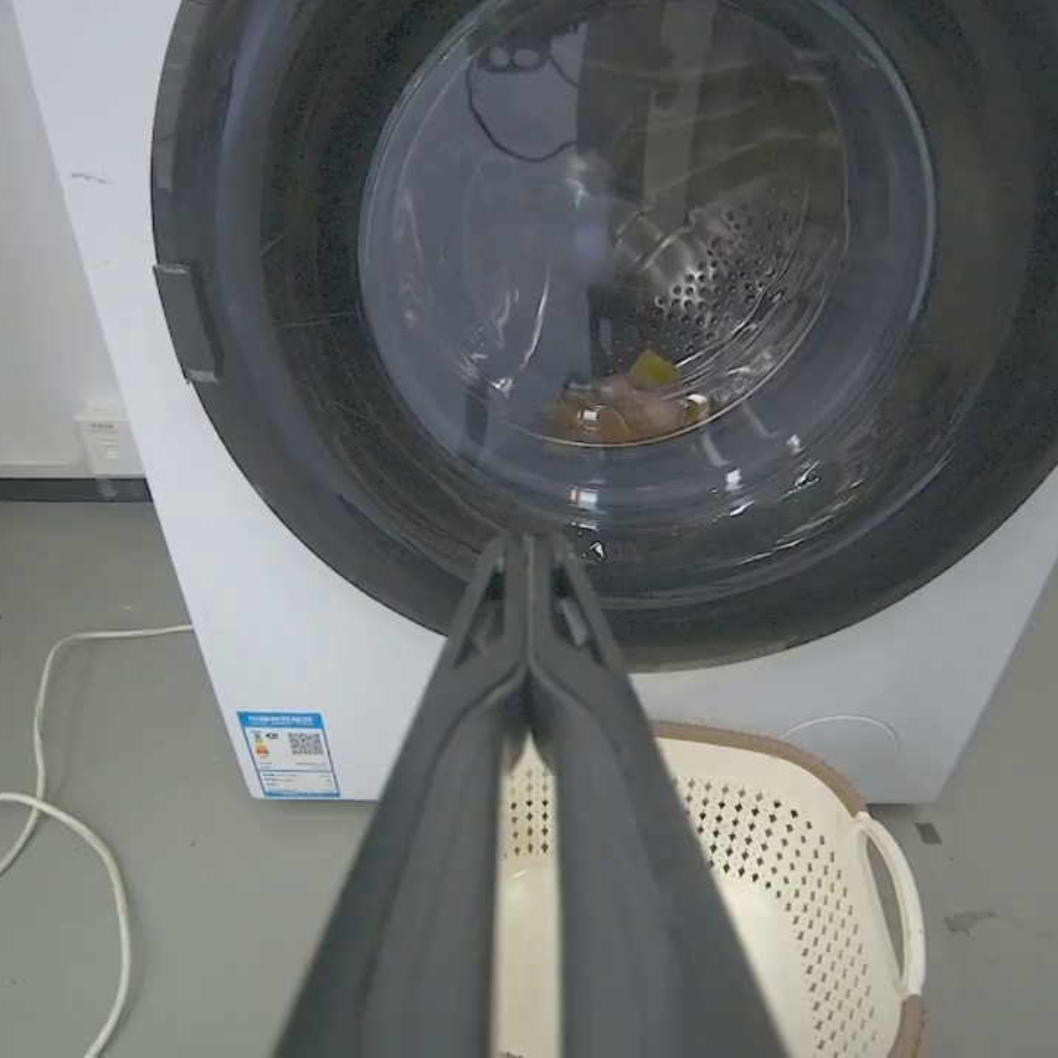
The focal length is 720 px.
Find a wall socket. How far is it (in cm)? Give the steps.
Location: (102, 423)
Opposite edges: (98, 408), (117, 476)
Apparent size = √((117 - 98)² + (476 - 408)²) = 71 px
True size ≈ 10.9 cm
Distance from the camera = focal length × true size / apparent size = 720 × 10.9 / 71 = 110.5 cm
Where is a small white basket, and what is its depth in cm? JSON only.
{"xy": [786, 828], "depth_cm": 54.7}
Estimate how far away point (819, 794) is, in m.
0.516
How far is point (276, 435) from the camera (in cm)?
41.0
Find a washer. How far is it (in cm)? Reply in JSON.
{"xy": [682, 281], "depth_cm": 42.5}
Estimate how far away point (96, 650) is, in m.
0.851
